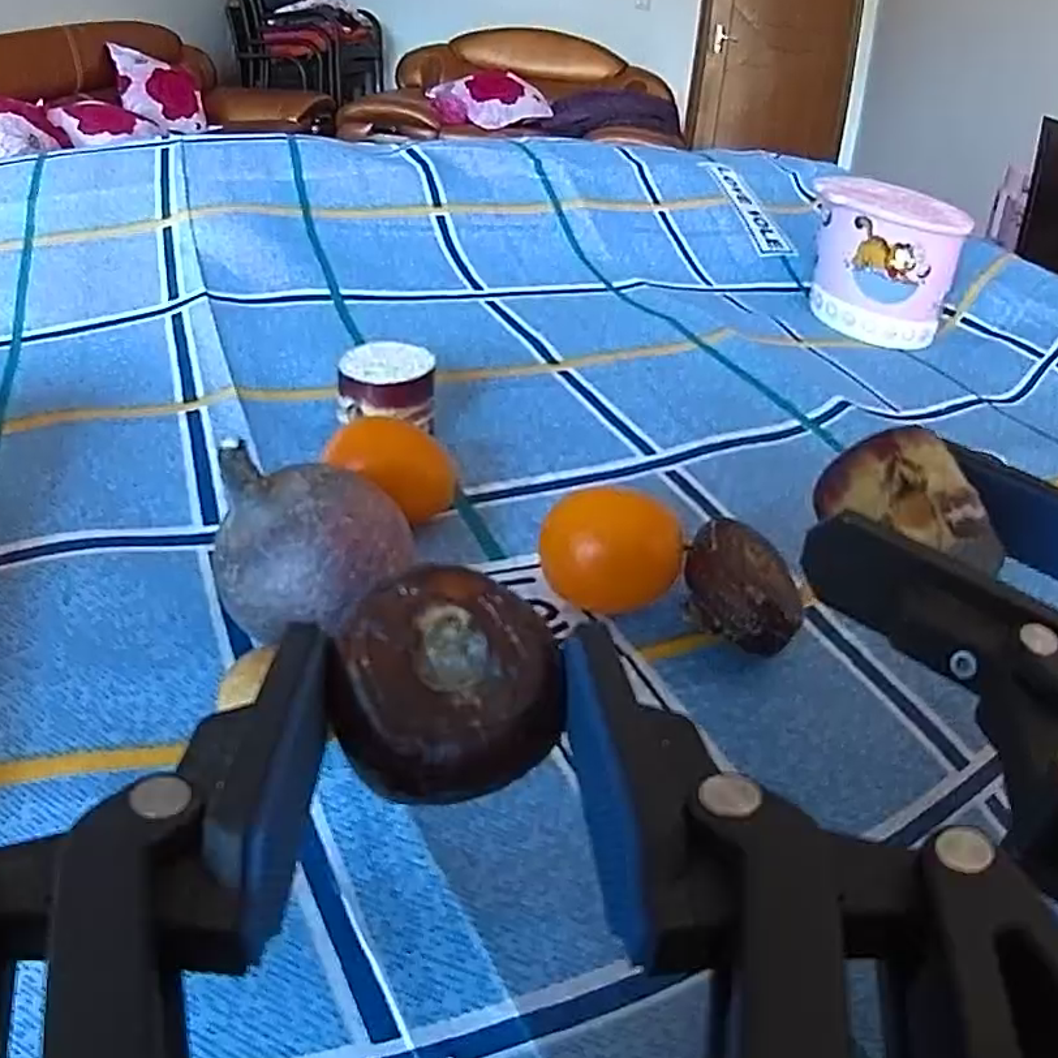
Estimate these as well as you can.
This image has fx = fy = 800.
1. In image terms, which way, left or right, should the gripper shift to go from the dark purple round fruit near (x=450, y=679) over to the orange near (x=609, y=543)?
Right
2. Assuming the lens faces north, is the dark purple round fruit near (x=450, y=679) east or west of the orange near (x=609, y=543)?
West
3. In a camera coordinate system whose z axis points into the scene, would the orange near (x=609, y=543) sit at a higher z than the dark purple round fruit near (x=450, y=679)?
Yes
